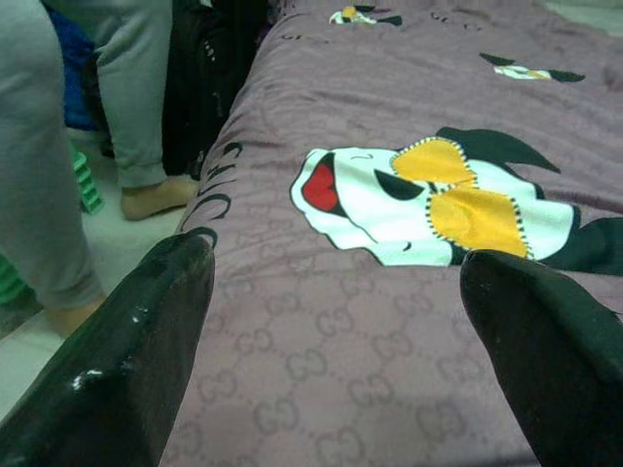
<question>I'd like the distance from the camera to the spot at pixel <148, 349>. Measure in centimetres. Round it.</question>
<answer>approximately 6 centimetres</answer>
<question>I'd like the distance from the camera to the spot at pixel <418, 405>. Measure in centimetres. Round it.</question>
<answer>approximately 15 centimetres</answer>
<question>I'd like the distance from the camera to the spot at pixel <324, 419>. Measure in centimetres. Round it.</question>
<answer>approximately 15 centimetres</answer>
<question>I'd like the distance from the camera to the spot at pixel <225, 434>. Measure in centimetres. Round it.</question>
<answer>approximately 15 centimetres</answer>
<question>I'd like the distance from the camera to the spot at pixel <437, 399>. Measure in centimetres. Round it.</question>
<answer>approximately 15 centimetres</answer>
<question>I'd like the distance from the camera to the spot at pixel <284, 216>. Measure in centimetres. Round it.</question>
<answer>approximately 27 centimetres</answer>
